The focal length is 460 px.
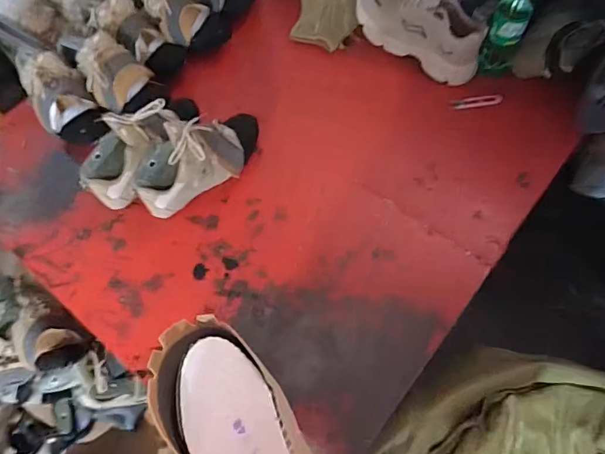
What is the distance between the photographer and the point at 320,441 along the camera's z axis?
2.360 feet

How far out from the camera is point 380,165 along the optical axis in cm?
95.2

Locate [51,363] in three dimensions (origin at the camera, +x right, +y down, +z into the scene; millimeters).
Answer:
(-542, 296, 1004)

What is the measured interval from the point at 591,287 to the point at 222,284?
126.6 centimetres

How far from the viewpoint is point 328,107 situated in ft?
3.330

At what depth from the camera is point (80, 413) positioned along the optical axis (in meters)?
1.172

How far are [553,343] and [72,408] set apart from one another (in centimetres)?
153.4

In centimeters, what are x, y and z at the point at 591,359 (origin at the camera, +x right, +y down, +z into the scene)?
(92.2, 42.2, 148.5)

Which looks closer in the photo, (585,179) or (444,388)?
(444,388)

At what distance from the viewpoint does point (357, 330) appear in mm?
794

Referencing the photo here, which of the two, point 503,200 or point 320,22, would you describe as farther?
point 320,22

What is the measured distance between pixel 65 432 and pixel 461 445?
94.6 centimetres

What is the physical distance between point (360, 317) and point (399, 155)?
360 mm

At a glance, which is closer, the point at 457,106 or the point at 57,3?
the point at 457,106

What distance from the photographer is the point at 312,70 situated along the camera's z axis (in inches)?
40.76

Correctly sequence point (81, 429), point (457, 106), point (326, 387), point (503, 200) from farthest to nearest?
point (81, 429) > point (457, 106) > point (503, 200) > point (326, 387)

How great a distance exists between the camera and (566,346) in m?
1.583

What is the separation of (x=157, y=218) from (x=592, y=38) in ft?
2.896

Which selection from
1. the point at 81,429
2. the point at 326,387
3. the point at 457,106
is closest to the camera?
the point at 326,387

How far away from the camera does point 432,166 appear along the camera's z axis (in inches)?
36.63

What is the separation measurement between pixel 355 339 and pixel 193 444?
0.428 m

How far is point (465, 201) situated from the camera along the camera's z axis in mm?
876

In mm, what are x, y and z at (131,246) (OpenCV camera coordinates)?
(-320, 36, 870)
